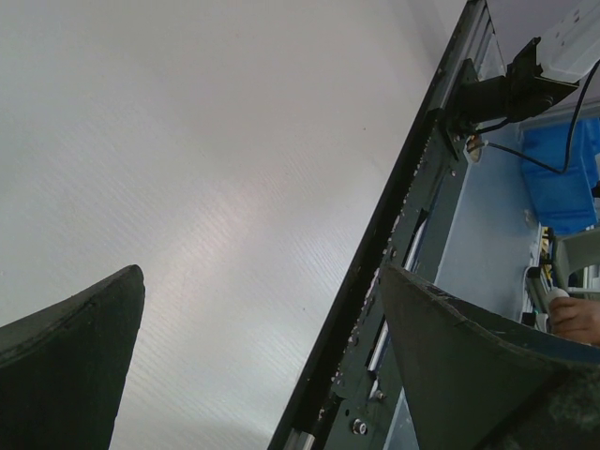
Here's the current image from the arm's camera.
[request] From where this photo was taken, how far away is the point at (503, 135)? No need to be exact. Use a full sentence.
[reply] In camera coordinates, the point at (503, 135) has a depth of 848 millimetres.
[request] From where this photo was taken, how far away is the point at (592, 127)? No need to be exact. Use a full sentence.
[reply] In camera coordinates, the point at (592, 127) has a depth of 989 millimetres.
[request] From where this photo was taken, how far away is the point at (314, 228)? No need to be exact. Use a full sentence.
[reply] In camera coordinates, the point at (314, 228) has a depth of 371 millimetres.
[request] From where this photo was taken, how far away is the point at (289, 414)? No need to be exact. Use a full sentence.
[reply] In camera coordinates, the point at (289, 414) has a depth of 331 millimetres.
